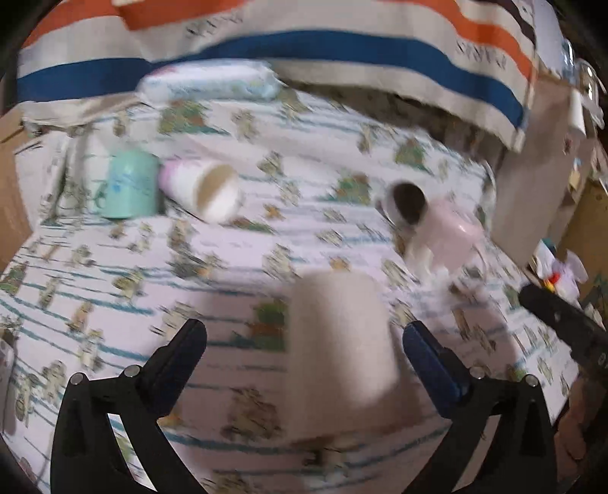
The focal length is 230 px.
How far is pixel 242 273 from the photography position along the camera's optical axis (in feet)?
0.733

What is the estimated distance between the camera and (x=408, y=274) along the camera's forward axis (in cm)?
26.6

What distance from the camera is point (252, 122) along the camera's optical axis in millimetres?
293

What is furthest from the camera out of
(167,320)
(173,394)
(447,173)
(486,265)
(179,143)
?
(447,173)

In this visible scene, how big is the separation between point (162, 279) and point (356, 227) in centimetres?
26.3

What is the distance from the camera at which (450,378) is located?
0.200 ft

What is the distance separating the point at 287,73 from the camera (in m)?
0.321

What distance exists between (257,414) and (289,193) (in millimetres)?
322

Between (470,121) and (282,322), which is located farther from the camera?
(470,121)

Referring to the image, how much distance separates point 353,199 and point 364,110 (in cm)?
19.8

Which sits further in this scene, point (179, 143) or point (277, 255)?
point (179, 143)

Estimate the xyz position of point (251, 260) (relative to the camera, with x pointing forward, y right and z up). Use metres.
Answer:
(0.237, -0.053, -0.006)

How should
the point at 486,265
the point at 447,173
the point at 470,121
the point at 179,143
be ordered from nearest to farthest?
1. the point at 486,265
2. the point at 179,143
3. the point at 470,121
4. the point at 447,173

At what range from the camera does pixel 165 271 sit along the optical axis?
8.02 inches

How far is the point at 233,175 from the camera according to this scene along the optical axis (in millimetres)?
286

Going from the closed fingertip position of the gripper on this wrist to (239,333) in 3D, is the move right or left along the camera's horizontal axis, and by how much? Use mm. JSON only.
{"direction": "left", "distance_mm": 50}

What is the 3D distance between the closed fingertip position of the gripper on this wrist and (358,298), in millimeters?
34

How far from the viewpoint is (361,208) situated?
39.4 centimetres

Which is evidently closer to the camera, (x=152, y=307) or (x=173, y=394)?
(x=173, y=394)

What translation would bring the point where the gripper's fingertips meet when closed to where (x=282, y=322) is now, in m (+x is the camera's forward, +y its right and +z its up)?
(0.058, -0.017, -0.022)

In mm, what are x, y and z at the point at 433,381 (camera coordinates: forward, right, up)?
(71, 51, -50)

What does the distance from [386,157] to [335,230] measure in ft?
0.593

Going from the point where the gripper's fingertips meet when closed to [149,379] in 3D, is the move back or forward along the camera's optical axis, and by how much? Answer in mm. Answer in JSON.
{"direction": "back", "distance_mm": 72}

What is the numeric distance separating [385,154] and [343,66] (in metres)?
0.175

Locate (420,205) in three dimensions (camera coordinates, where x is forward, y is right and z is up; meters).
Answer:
(0.381, 0.213, 0.088)

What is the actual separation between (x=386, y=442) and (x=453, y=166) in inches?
19.76

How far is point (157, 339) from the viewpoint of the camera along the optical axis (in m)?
0.148
